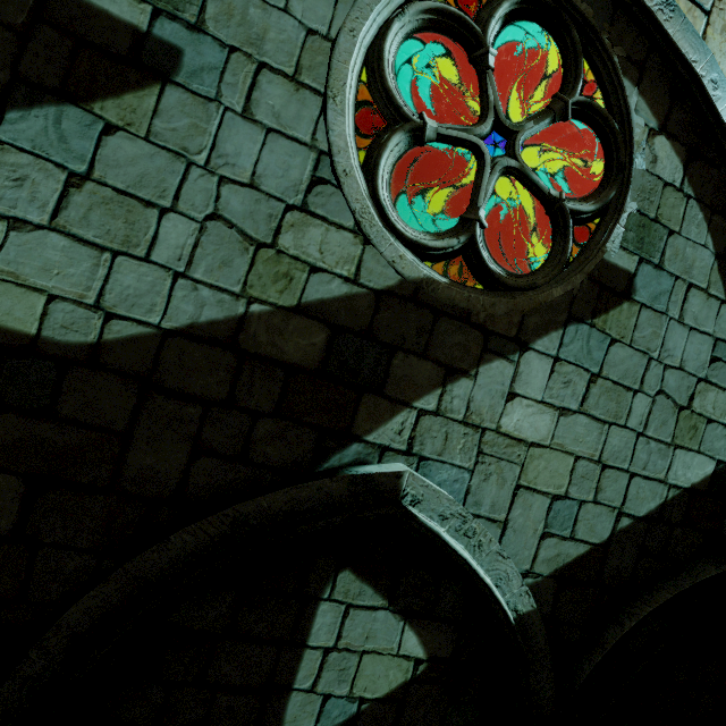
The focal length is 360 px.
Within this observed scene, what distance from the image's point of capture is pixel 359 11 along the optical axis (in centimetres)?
270

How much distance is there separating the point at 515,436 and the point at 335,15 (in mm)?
3600

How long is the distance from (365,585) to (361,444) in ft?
3.57

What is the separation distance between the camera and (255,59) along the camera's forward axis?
2.54m

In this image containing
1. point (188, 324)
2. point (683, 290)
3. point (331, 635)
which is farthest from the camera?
point (683, 290)

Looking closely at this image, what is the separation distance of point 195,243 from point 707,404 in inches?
200

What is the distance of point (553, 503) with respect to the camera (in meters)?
3.38

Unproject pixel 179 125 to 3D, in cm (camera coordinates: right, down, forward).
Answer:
(-123, -160, 244)

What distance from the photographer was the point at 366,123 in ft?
28.5

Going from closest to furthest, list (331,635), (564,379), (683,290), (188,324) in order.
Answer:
(188,324) < (331,635) < (564,379) < (683,290)

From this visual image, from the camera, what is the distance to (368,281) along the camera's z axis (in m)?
2.82

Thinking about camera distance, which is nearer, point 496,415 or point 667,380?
point 496,415

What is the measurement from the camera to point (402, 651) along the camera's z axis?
2.93m

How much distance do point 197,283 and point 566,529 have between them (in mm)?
3832

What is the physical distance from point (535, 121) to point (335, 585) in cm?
422

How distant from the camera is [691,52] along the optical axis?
3.38 meters

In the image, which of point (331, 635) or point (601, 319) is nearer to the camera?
point (331, 635)

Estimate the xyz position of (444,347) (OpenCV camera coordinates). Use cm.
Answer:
(67, -13, 301)

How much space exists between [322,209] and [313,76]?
936 millimetres

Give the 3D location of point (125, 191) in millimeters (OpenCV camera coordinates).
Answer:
(-1561, -1129, 2385)

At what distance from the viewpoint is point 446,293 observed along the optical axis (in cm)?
299

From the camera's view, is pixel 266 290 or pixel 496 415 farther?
pixel 496 415

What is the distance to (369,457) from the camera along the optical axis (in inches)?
114
